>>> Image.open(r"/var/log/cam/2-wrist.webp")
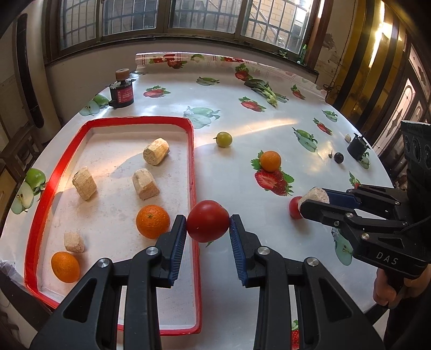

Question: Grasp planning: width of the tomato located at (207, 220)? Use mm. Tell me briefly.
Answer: It's about 33 mm across.

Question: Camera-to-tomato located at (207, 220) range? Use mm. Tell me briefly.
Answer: Around 114 mm.

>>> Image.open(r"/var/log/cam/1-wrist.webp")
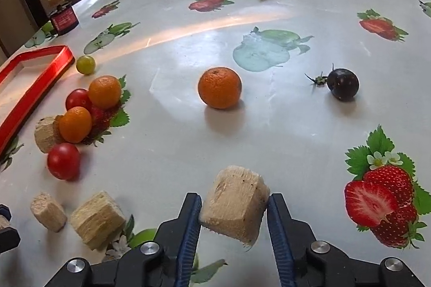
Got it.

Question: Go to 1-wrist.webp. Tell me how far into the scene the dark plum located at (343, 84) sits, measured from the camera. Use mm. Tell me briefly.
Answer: It's about 191 mm away.

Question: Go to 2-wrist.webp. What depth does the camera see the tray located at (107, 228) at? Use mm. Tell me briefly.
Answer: Close to 163 mm.

